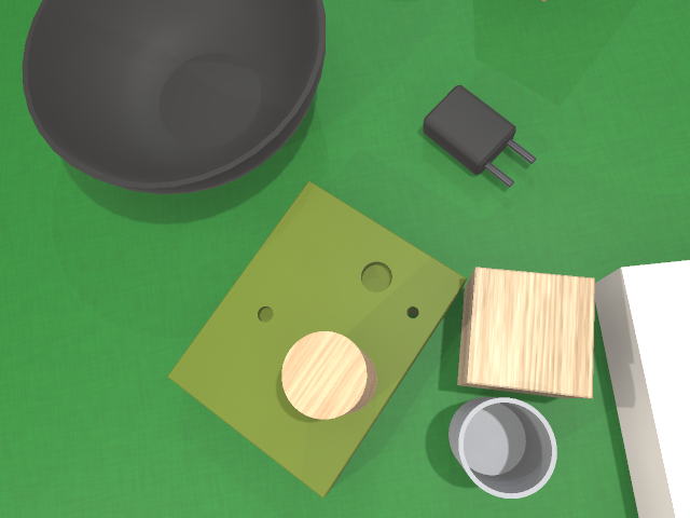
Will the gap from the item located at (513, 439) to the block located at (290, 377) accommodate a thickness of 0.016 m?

yes

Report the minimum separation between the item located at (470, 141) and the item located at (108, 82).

0.065 m

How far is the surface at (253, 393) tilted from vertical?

90°

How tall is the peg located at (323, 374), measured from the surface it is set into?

0.070 m

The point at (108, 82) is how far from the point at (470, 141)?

0.229 m

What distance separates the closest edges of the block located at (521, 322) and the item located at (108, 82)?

0.116 m

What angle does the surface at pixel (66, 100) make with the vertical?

23°

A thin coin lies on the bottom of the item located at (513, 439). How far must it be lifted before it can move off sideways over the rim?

0.053 m

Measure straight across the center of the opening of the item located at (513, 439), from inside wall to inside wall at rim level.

0.036 m

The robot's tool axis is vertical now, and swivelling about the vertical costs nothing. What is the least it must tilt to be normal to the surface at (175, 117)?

0°

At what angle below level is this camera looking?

75°

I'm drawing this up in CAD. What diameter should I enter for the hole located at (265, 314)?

0.009 m

